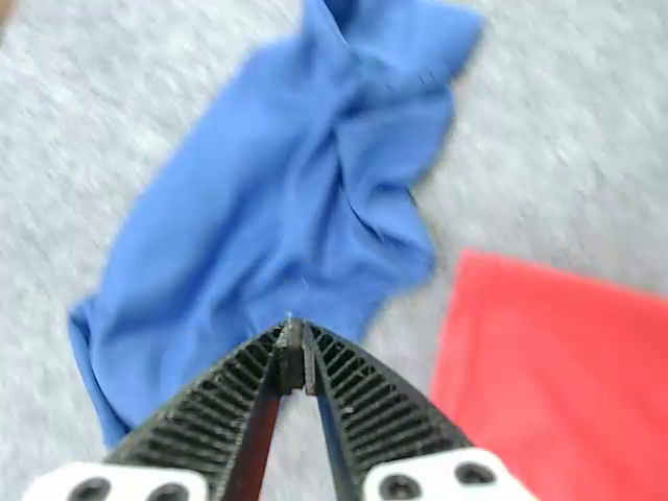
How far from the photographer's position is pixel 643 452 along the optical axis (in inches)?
9.80

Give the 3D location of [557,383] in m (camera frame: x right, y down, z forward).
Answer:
(0.126, 0.073, 0.256)

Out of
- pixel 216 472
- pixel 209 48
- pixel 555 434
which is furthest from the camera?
pixel 209 48

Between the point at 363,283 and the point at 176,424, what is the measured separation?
0.191 metres

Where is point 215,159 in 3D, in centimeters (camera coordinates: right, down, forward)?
(-6.1, -5.0, 27.1)

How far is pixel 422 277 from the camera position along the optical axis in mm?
264

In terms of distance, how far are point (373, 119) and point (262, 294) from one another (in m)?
0.117

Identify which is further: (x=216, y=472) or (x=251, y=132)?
(x=251, y=132)

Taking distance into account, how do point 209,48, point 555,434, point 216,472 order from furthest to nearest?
point 209,48, point 555,434, point 216,472

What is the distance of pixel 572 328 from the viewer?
0.256 metres

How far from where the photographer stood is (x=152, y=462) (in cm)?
7.8

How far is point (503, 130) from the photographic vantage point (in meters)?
0.266

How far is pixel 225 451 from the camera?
8.2 centimetres

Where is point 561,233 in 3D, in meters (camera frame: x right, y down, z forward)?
(0.130, -0.007, 0.259)

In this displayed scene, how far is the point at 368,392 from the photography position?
9.5 cm

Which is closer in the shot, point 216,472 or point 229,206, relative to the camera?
point 216,472

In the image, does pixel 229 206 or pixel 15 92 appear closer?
pixel 229 206

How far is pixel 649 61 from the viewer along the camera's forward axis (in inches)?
10.13

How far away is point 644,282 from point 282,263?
0.641 feet

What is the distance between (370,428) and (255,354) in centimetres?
3.9

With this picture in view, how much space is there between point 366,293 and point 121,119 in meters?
0.185

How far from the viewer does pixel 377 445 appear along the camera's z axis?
82 mm

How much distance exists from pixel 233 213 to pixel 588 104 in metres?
0.205
